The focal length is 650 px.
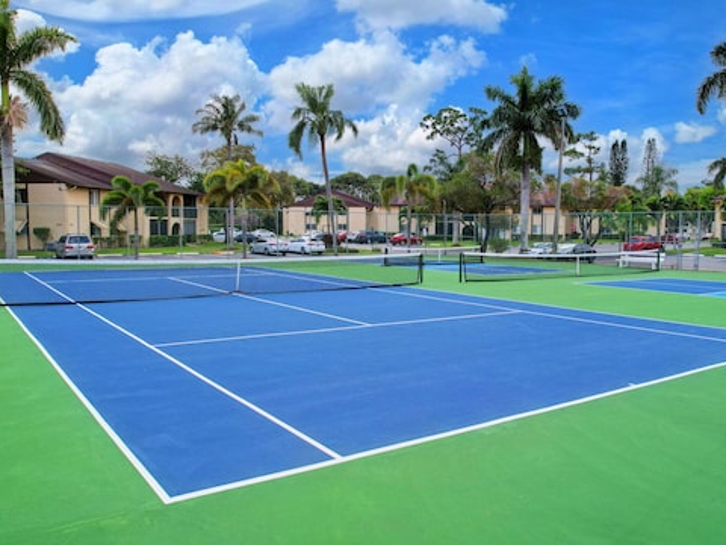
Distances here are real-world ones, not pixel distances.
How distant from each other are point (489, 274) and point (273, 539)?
23352mm

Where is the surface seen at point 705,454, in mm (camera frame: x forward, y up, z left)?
(5676, -1629, -3064)

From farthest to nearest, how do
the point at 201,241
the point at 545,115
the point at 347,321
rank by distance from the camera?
1. the point at 201,241
2. the point at 545,115
3. the point at 347,321

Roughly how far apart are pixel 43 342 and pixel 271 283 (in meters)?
11.2

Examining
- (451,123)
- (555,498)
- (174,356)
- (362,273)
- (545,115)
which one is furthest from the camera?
(451,123)

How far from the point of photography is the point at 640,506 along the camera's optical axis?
4.62m

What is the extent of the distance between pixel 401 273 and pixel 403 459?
21.6 metres

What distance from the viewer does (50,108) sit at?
101ft

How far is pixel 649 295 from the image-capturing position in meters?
19.0

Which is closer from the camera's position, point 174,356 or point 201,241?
point 174,356

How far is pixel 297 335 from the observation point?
38.8ft

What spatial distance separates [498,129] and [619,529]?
36035mm

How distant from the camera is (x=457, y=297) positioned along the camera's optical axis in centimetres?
1824

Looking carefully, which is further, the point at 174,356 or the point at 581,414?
the point at 174,356

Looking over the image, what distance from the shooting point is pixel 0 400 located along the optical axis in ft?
24.8

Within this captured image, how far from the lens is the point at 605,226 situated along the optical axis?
48.3 m

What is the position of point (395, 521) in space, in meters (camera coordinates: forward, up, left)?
(4.42, -1.70, -0.22)

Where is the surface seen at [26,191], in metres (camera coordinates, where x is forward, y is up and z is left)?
(47.36, 5.82, 24.15)

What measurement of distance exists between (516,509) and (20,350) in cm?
875

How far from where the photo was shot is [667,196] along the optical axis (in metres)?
75.3

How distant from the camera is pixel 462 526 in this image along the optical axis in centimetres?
434

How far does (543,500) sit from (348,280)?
1901cm

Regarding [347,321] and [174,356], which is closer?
[174,356]
